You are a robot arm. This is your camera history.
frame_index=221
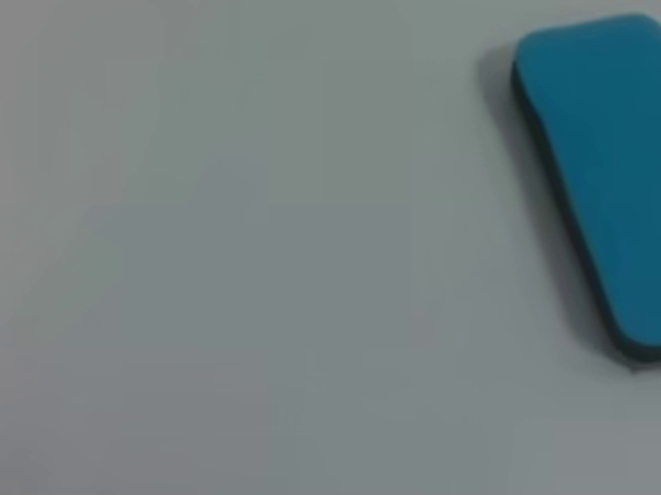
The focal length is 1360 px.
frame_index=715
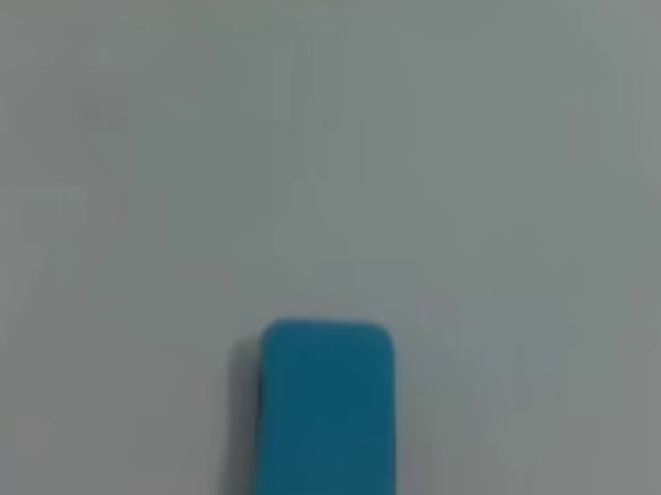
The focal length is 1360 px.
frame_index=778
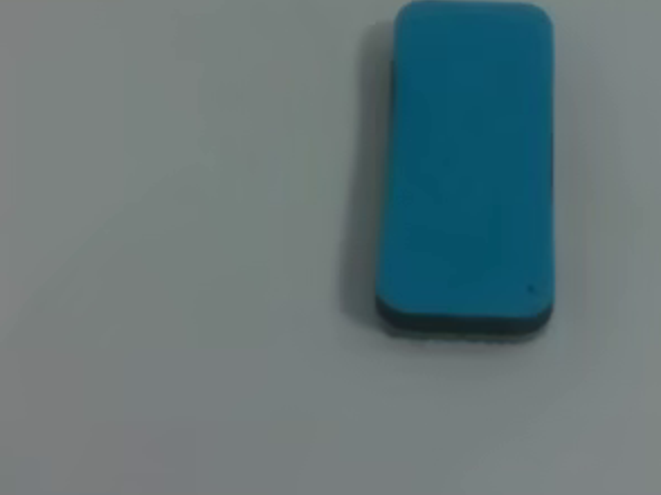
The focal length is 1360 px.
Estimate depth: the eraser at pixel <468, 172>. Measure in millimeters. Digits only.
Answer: 371
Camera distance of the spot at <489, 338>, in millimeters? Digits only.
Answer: 363
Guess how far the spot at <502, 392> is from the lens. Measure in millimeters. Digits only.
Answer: 356
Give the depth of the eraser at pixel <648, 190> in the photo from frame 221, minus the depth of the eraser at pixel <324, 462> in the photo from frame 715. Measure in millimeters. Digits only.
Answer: -64
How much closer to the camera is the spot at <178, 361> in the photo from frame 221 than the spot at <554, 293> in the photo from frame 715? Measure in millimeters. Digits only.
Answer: 144
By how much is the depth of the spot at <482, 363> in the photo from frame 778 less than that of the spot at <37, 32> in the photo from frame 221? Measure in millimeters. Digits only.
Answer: 55
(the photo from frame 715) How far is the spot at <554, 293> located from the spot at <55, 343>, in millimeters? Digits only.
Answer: 180
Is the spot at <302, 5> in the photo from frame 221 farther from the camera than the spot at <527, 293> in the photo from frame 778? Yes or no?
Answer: yes
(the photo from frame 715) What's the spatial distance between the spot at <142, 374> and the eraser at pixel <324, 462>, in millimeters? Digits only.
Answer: 76
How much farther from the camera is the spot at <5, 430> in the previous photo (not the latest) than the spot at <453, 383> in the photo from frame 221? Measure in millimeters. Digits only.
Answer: 96
